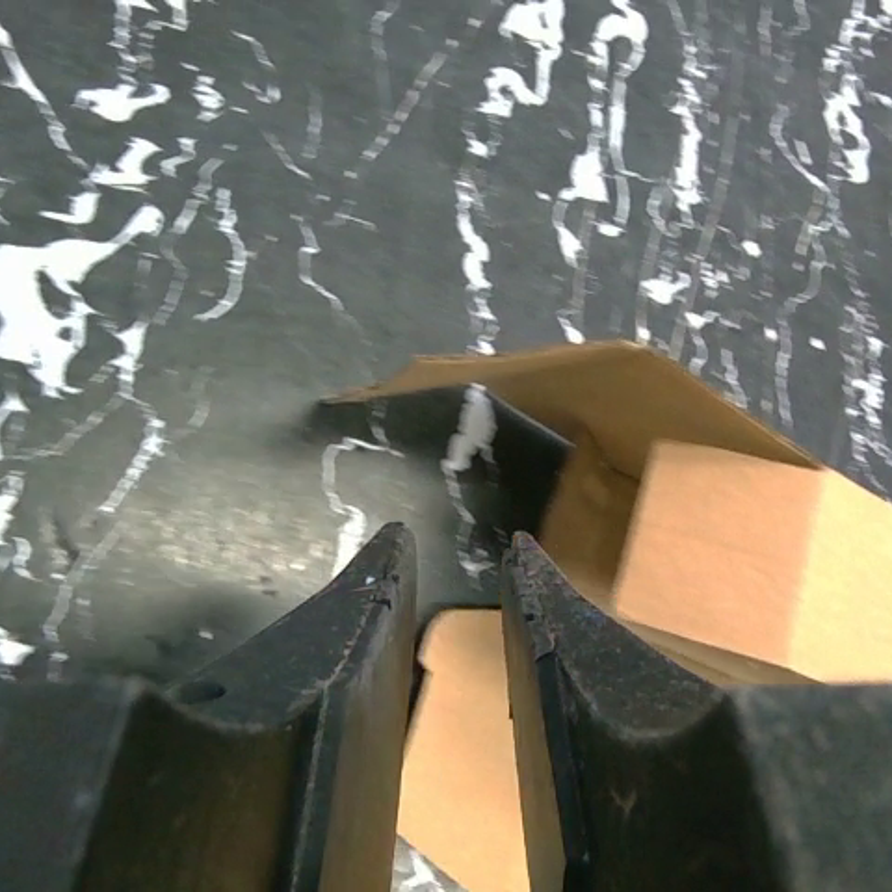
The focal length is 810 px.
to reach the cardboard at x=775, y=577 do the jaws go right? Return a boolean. True
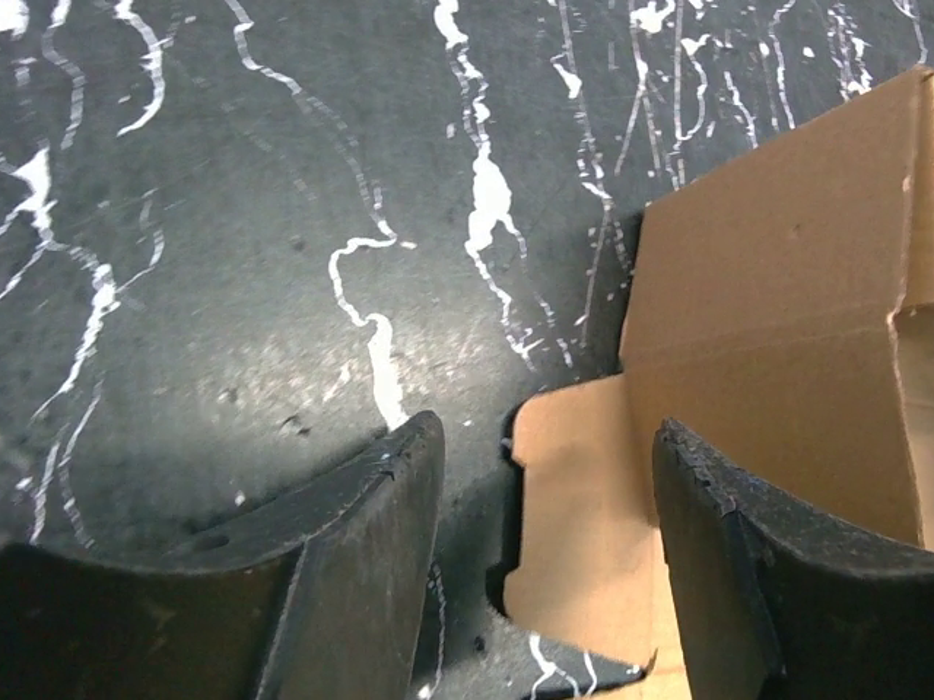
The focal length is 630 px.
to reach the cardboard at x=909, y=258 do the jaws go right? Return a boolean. True
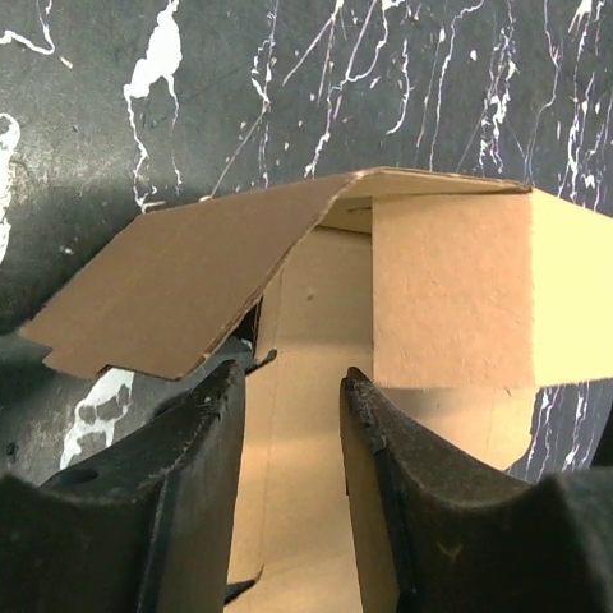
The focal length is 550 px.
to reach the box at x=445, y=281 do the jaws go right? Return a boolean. True
